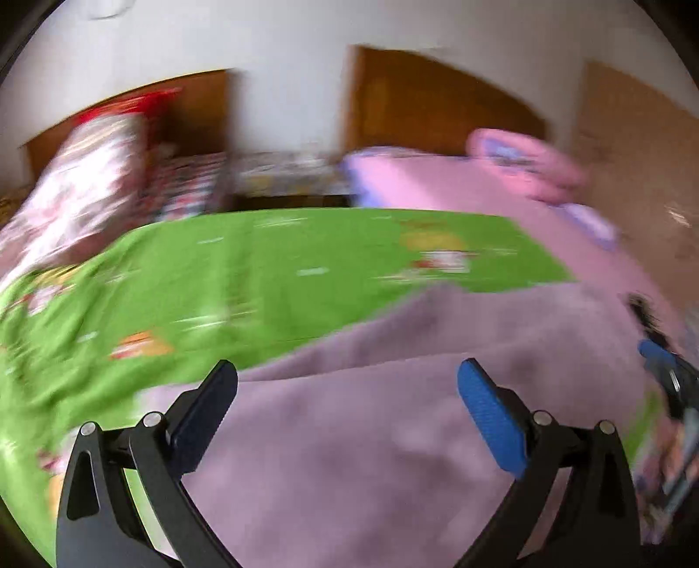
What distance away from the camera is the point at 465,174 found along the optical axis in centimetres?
115.5

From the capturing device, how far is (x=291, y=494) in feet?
0.477

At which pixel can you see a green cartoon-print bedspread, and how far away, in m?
[271,271], 0.314 m

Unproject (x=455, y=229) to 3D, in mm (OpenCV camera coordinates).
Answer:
(201, -111, 472)

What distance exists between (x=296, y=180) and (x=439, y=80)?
40.88 inches

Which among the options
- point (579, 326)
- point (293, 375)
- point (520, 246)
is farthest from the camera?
point (520, 246)

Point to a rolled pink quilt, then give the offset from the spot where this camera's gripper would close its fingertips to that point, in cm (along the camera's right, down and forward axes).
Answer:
(524, 161), offset (94.8, -72.0, 98.0)

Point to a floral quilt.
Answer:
[83,184]

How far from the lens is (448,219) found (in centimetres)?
50.1

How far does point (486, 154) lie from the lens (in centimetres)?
135.4

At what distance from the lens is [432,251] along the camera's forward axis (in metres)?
0.402

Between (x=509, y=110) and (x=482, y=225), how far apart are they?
162.3cm

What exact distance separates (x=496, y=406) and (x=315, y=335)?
7.80 inches

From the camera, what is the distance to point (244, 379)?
204 mm

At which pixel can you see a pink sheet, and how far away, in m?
[480,192], 0.989 m

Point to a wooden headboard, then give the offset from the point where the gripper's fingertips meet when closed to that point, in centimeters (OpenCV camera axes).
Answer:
[192, 109], offset (-78.2, -93.2, 83.5)

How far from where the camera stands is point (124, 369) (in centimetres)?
18.4

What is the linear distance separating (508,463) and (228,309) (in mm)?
267

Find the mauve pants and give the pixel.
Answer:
(375, 420)

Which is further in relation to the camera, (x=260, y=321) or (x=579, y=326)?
(x=579, y=326)

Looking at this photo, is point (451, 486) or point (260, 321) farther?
point (260, 321)

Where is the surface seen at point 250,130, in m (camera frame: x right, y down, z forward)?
(-0.518, -0.839, 1.194)

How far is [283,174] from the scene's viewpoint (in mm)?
1096
